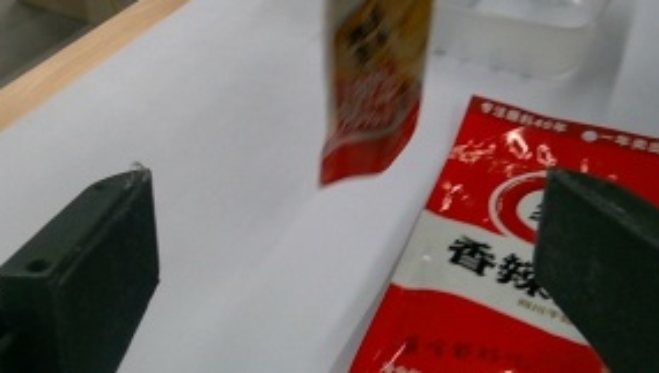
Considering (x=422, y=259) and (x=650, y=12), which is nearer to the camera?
(x=422, y=259)

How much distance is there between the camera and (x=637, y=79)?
390 mm

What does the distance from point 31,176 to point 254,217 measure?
173 millimetres

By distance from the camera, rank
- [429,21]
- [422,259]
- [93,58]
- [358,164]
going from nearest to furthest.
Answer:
[429,21], [358,164], [422,259], [93,58]

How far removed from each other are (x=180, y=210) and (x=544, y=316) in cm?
21.7

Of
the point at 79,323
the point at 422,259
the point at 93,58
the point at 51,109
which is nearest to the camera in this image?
the point at 79,323

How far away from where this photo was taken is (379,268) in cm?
28.8

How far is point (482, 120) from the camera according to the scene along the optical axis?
1.145ft

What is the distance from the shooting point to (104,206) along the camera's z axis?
78 millimetres

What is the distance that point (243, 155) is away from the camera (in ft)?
1.155

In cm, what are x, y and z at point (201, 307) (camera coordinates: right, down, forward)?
(-7.1, 6.7, 27.4)

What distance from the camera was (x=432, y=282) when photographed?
267 millimetres

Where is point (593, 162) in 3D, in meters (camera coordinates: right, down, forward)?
(0.163, -0.015, 0.322)

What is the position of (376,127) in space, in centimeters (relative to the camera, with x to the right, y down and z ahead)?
(1.8, -2.3, 19.2)

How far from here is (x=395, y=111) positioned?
0.191m

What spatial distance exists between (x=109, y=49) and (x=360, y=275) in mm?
366

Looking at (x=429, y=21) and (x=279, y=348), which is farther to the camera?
(x=279, y=348)

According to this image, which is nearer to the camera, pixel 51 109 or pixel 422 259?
pixel 422 259

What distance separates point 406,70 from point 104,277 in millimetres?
138

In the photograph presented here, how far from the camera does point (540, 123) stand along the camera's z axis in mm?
343

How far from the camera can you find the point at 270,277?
11.23 inches

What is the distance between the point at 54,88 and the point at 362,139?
378 millimetres
